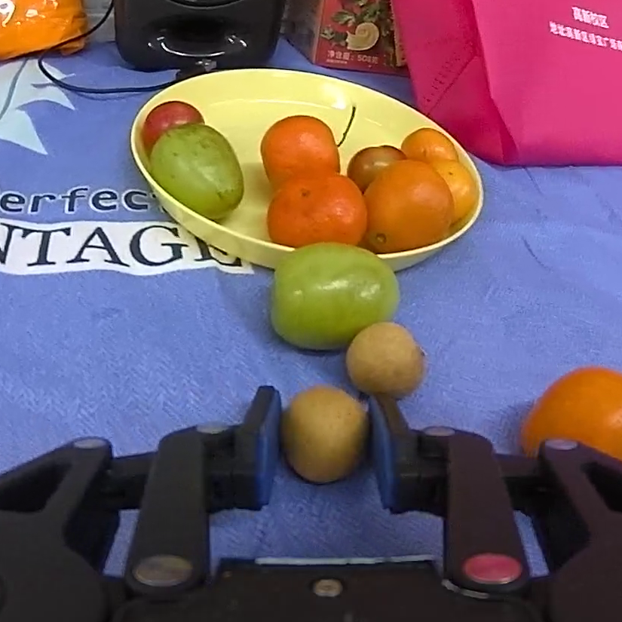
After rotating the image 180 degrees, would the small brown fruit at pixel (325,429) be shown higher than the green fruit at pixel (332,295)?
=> yes
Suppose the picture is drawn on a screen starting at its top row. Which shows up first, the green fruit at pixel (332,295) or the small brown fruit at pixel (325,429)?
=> the green fruit
